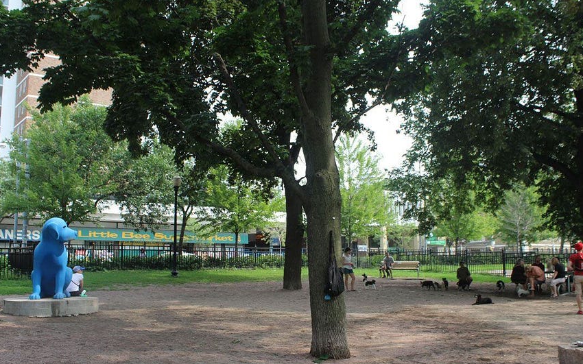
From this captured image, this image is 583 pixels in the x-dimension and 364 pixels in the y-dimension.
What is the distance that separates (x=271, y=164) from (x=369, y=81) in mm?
7102

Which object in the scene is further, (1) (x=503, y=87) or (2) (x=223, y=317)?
(1) (x=503, y=87)

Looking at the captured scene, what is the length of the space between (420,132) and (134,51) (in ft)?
41.4

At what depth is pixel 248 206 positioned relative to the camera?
3627 centimetres

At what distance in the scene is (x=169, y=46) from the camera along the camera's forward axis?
9748 mm

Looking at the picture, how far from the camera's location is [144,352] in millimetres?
7950

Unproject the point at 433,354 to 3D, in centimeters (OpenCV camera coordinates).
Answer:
(224, 272, 819)

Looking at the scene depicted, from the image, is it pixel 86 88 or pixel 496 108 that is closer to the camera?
pixel 86 88

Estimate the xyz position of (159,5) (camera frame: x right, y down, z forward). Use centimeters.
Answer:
(-184, -246, 711)

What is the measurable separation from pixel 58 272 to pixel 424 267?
29.3 m

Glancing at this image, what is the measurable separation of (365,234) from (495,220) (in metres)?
14.5

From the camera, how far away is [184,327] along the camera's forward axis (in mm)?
10579

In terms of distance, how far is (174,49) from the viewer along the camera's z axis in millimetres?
9844

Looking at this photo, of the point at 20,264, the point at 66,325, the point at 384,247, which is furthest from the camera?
the point at 384,247

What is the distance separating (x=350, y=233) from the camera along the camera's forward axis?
1607 inches

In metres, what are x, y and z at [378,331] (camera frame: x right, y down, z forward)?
(1.73, 2.98, 10.36)

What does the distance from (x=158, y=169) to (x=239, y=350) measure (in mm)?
29845

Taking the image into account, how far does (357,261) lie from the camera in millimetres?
41153

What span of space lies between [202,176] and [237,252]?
15951 mm

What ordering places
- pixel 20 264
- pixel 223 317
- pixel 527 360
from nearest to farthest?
pixel 527 360
pixel 223 317
pixel 20 264

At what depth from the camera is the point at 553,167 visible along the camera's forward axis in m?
18.9

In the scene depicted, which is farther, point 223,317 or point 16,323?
point 223,317

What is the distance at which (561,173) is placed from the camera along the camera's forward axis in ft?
64.4
